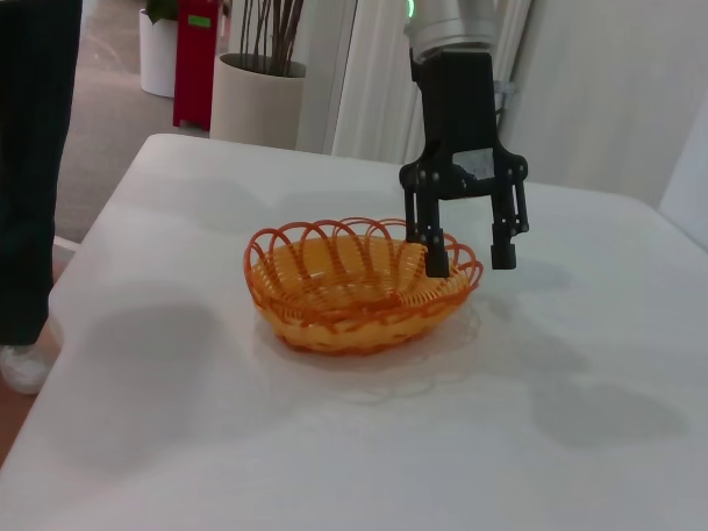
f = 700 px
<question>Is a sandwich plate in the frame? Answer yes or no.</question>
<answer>no</answer>
<question>What distance separates the basket at pixel (347, 285) from the surface at (394, 34) (meters)?</question>
<answer>1.37</answer>
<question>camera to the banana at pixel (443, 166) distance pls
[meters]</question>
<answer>can't see any banana</answer>
<question>Find a planter and give the pixel.</question>
<answer>(258, 98)</answer>
